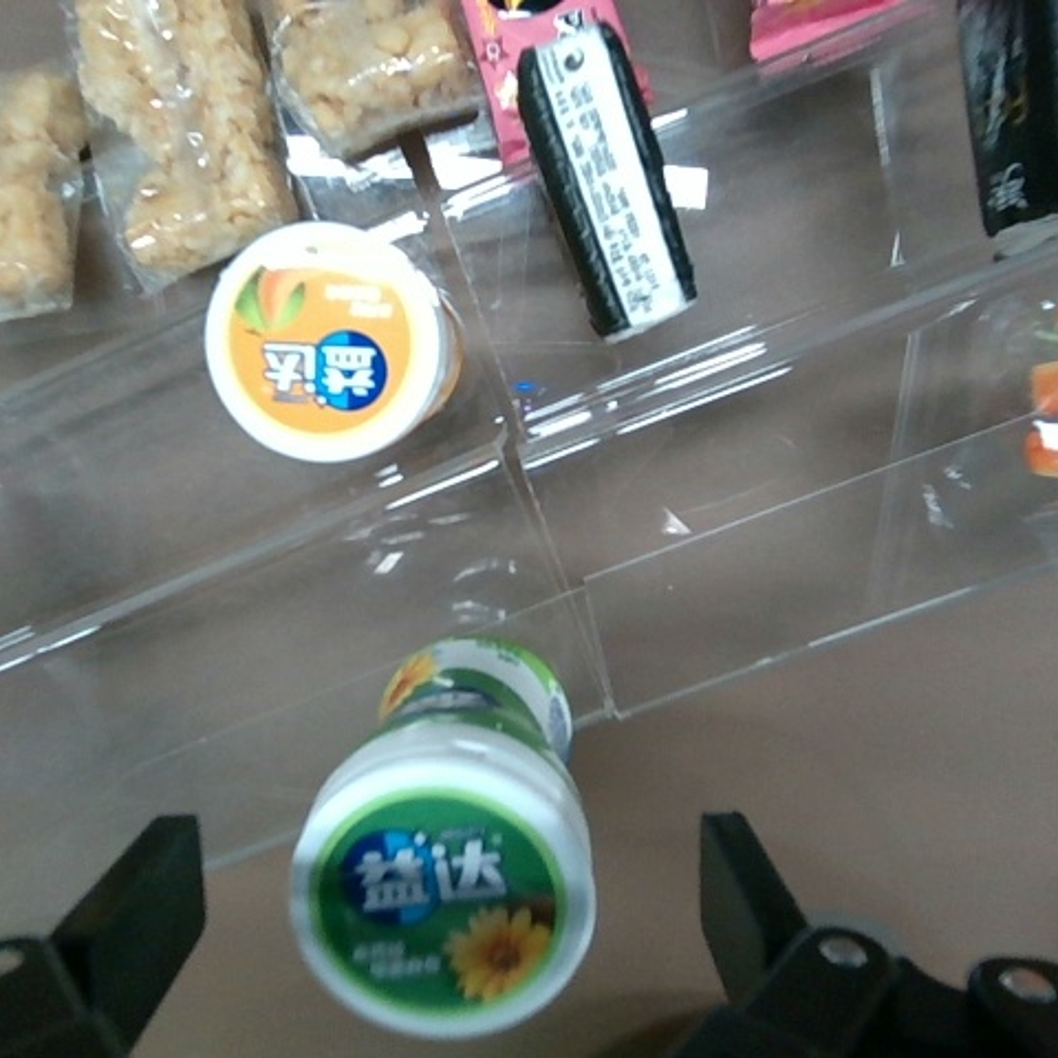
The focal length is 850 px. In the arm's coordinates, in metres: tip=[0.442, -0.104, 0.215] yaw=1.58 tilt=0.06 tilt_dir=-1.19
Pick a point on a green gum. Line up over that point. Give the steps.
Green gum: at (441, 865)
Going straight down, the gripper lands at: (459, 822)
Error right in the picture ≈ -0.002 m
Error up in the picture ≈ -0.004 m
Picture right, in the arm's axes = (cos(yaw), sin(yaw)) = (cos(1.58), sin(1.58)) = (-0.009, 1.000)
Picture up, in the arm's axes = (-sin(yaw), cos(yaw)) = (-1.000, -0.009)
Move = error right × picture right + error up × picture up = -0.002 × (-0.009, 1.000) + (-0.004) × (-1.000, -0.009) = (0.004, -0.002) m
Goal = tip + move = (0.442, -0.104) + (0.004, -0.002) = (0.446, -0.106) m
Distance to move = √(0.004² + (-0.002)²) = 0.004 m
Lined up already (within 0.02 m)? 0.004 < 0.02, so yes
